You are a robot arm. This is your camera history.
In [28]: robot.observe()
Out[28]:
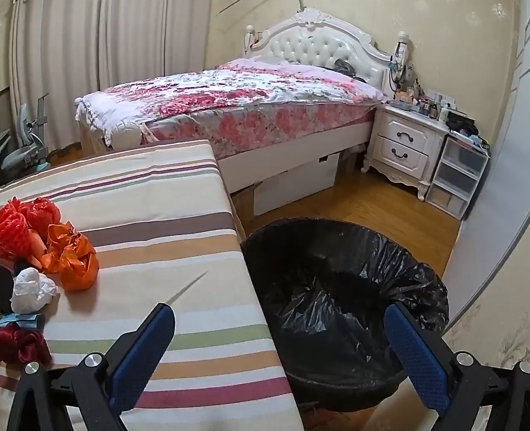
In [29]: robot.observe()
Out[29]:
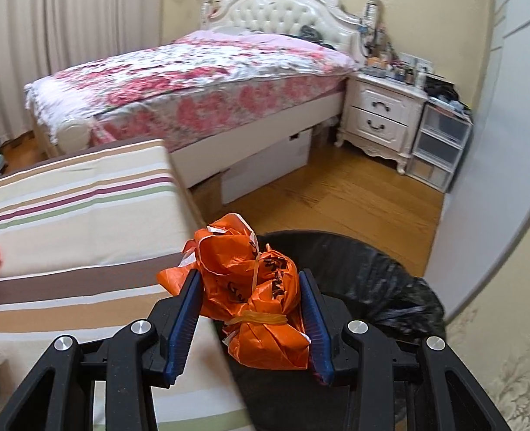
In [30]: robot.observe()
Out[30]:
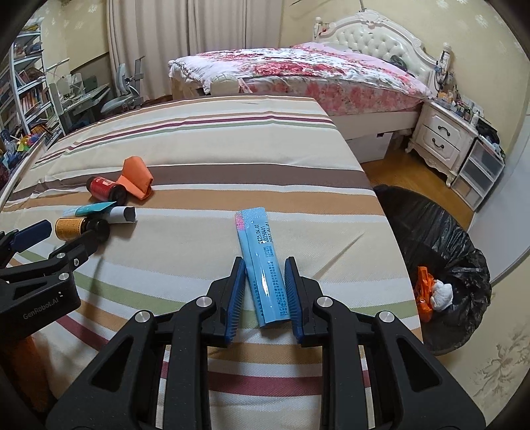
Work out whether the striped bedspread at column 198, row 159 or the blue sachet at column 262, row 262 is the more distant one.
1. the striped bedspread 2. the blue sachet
1. the striped bedspread
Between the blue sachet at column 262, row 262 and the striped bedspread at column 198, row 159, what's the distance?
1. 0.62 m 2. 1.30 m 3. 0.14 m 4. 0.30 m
3. 0.14 m
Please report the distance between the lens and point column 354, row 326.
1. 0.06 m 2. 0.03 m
1. 0.06 m
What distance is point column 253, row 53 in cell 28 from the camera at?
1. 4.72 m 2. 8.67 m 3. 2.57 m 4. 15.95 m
3. 2.57 m
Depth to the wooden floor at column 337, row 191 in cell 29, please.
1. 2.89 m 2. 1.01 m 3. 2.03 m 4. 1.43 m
4. 1.43 m
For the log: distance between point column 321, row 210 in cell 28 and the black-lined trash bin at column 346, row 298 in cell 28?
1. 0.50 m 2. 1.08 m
2. 1.08 m
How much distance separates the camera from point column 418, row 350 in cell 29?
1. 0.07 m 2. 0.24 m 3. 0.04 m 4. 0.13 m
1. 0.07 m
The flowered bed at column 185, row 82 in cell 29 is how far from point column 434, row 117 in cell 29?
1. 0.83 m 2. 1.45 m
2. 1.45 m
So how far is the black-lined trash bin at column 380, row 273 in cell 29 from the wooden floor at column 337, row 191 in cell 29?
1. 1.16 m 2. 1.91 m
1. 1.16 m
